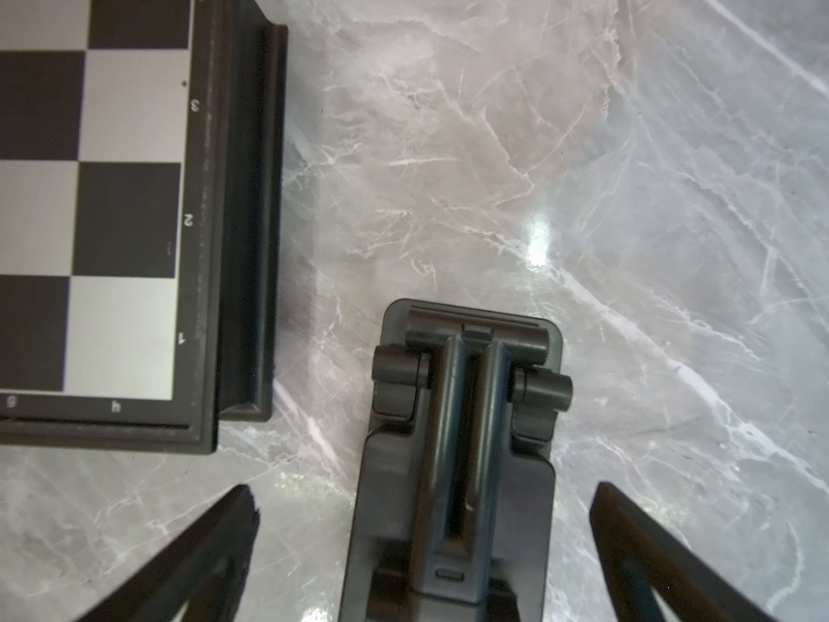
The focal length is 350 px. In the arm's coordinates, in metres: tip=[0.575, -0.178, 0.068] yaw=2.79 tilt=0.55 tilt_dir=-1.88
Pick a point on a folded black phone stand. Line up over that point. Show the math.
Folded black phone stand: at (456, 457)
Where the gripper would land: (426, 477)
Gap right in the picture ≈ 0.010 m
Gap up in the picture ≈ 0.005 m
Picture right, in the arm's axes = (cos(yaw), sin(yaw)) = (cos(2.79), sin(2.79)) = (-0.939, 0.344)
Picture up, in the arm's axes = (-sin(yaw), cos(yaw)) = (-0.344, -0.939)
Move = gap right · picture right + gap up · picture up = 0.010 · (-0.939, 0.344) + 0.005 · (-0.344, -0.939) = (-0.011, -0.001) m
Target = tip + move = (0.575, -0.178) + (-0.011, -0.001) = (0.564, -0.179) m
Distance to move = √((-0.011)² + (-0.001)²) = 0.011 m
Already lined up (within 0.02 m)? 0.011 < 0.02, so yes
